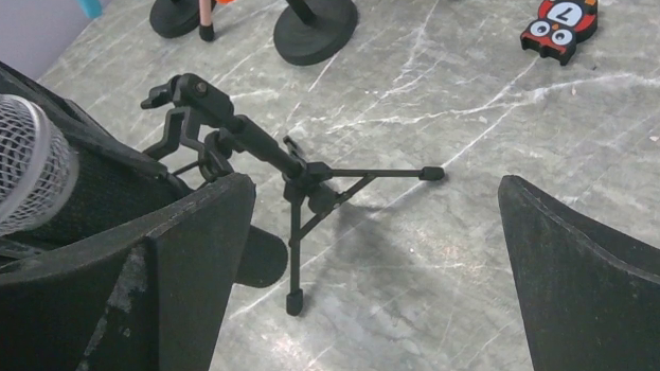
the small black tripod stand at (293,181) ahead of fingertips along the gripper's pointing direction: 0.120 m
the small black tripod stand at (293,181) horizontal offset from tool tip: left: 0.072 m
